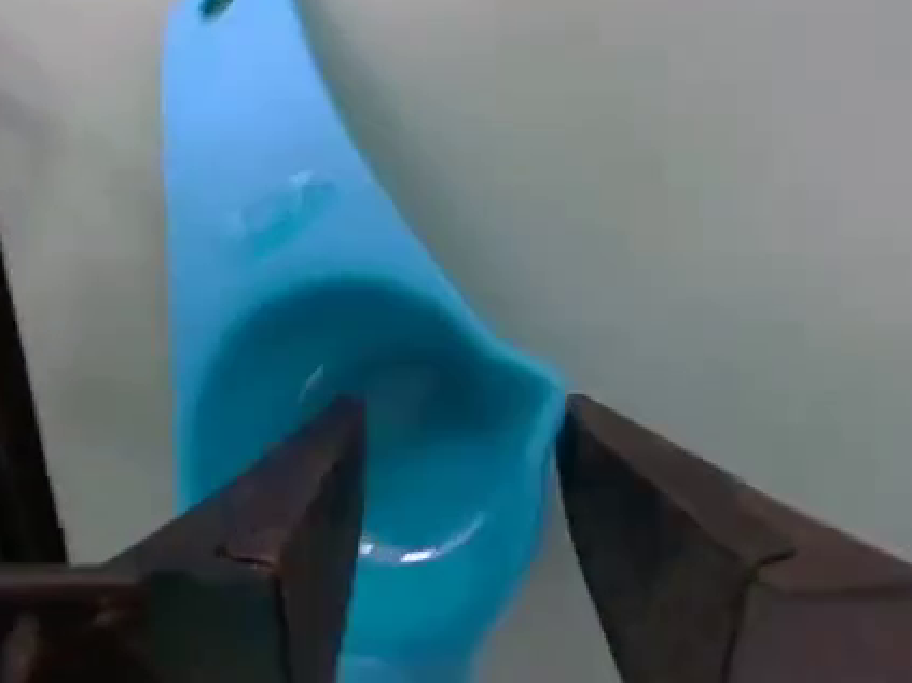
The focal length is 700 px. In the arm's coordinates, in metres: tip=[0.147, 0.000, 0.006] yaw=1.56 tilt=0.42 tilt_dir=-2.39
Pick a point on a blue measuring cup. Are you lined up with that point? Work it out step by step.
Blue measuring cup: pixel (328, 339)
Going straight down, the gripper lands at: (471, 414)
Gap right in the image ≈ -0.025 m
Gap up in the image ≈ 0.012 m
Image right, in the arm's axes = (cos(yaw), sin(yaw)) = (cos(1.56), sin(1.56)) = (0.011, 1.000)
Image up, in the arm's axes = (-sin(yaw), cos(yaw)) = (-1.000, 0.011)
Move = gap right × image right + gap up × image up = -0.025 × (0.011, 1.000) + 0.012 × (-1.000, 0.011) = (-0.012, -0.025) m
Goal = tip + move = (0.147, 0.000) + (-0.012, -0.025) = (0.135, -0.025) m
Distance to move = √((-0.012)² + (-0.025)²) = 0.028 m
Lined up (within 0.02 m)? 0.028 ≥ 0.02, so no
